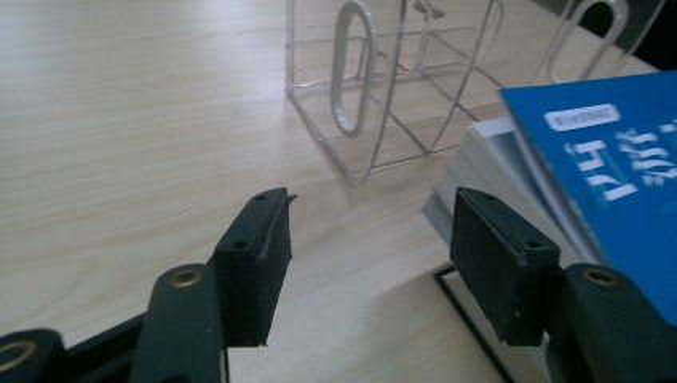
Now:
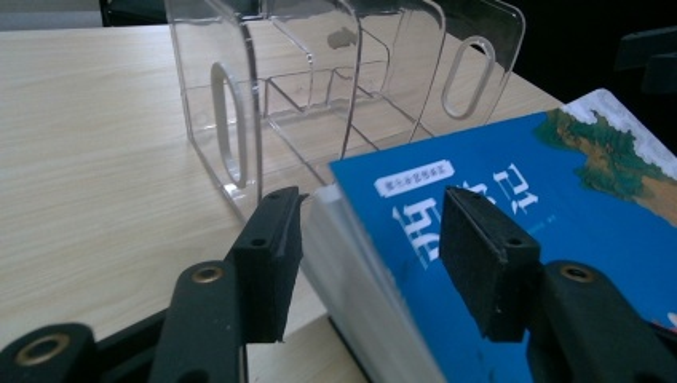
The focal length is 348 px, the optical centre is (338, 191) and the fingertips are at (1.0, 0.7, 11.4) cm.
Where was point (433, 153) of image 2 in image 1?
[596, 96]
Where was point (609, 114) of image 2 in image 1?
out of view
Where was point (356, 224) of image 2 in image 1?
[530, 154]
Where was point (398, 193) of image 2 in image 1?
[568, 129]
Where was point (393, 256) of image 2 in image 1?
[574, 191]
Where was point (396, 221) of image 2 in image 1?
[569, 156]
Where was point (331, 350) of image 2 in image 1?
[438, 306]
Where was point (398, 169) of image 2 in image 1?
[564, 107]
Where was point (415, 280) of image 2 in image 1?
[600, 218]
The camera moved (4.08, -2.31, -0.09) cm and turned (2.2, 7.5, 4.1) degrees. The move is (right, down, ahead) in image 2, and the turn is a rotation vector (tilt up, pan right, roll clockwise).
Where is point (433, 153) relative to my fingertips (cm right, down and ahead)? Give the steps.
In image 1: (596, 96)
Lens distortion: small
With the camera's turn undone = (596, 96) rotated by (-2.2, -7.5, -4.1) degrees = (523, 102)
Disparity in x = 523 - 433 = 90 px
Pixels from centre = 523 - 338 = 185 px
Depth = (focal length * move right - pixels from centre * move ahead) / disparity = (348 * 4.08 - 185 * (-0.09)) / 90 = (1419.84 - (-16.65)) / 90 = 1436.49 / 90 = 16.0 cm
Right of the camera = (x - centre x) * depth / focal length = (433 - 338) * 16.0 / 348 = 4.4 cm
Down from the camera = (y - centre y) * depth / focal length = (153 - 191) * 16.0 / 348 = -1.7 cm
Offset = (right, down, depth) - fingertips = (4.4, -1.7, 16.0) - (1.0, 0.7, 11.4) = (3.4, -2.4, 4.6) cm
If I closed now, would that point be between the fingertips? no
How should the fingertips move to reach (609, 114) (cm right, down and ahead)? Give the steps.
In image 1: out of view, so can't triangulate
Estimated depth: about 23.9 cm
Right of the camera: about 18.8 cm
Down from the camera: about -5.4 cm
Offset = (right, down, depth) - fingertips = (18.8, -5.4, 23.9) - (1.0, 0.7, 11.4) = (17.8, -6.1, 12.5) cm
If I closed now, would that point be between the fingertips? no
